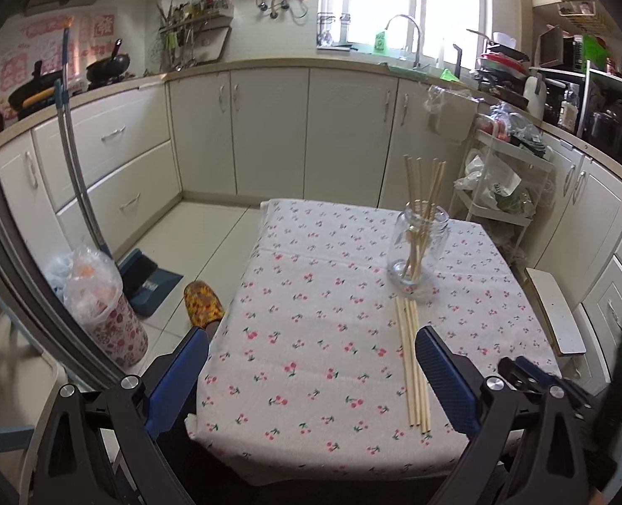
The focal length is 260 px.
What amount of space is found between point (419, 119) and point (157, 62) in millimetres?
1703

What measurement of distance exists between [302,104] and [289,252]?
851mm

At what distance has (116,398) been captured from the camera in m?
0.052

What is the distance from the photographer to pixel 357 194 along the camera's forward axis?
1223 millimetres

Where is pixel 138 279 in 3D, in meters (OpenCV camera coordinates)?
(-0.598, 0.091, 0.748)

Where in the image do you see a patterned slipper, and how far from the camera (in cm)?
(203, 304), 71.5 cm

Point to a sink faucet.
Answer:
(419, 44)

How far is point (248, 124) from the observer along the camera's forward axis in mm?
1085

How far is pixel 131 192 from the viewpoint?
96.9 centimetres

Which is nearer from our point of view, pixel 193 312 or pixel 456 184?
pixel 193 312

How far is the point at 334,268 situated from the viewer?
41.1 cm

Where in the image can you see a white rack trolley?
[504, 181]

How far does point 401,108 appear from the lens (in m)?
0.909

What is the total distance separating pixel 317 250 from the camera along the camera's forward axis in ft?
1.458

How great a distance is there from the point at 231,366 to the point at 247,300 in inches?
4.09

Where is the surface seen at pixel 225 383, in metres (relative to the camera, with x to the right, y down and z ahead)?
(-0.092, 0.142, 0.243)

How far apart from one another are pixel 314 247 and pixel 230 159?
3.253 feet

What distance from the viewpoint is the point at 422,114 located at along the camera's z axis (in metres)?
0.897

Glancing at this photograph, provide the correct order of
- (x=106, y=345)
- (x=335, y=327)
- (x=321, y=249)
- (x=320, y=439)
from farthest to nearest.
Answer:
(x=106, y=345)
(x=321, y=249)
(x=335, y=327)
(x=320, y=439)

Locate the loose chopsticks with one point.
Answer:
(412, 360)

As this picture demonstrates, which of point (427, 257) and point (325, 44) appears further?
point (325, 44)

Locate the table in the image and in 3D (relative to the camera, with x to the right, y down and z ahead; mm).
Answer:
[312,360], at (2, 125, 280)

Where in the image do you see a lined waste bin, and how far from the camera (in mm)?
[103, 306], 488 mm
